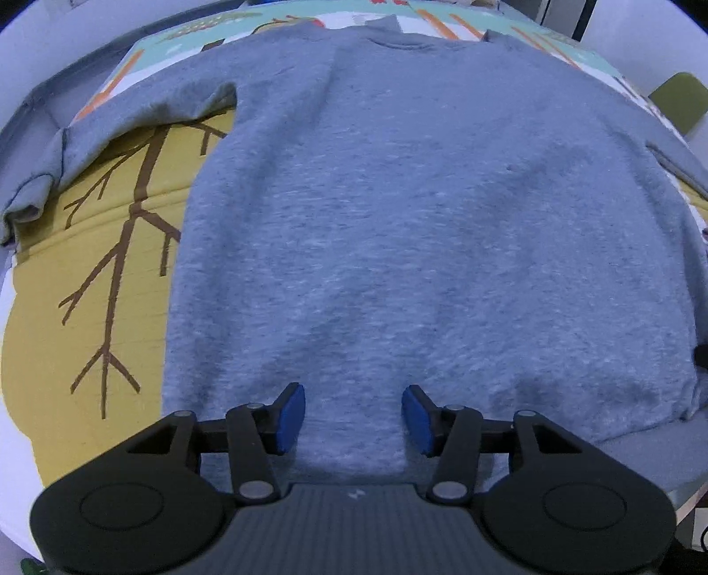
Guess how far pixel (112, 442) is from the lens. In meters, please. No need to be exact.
0.15 m.
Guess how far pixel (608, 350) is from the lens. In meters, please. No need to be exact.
0.16 m.
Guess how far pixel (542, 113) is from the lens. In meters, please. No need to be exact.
0.26 m.
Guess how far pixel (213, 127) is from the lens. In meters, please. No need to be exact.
0.25 m.
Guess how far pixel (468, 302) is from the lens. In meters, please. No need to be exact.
0.18 m.
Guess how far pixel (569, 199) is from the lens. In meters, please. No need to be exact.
0.22 m.
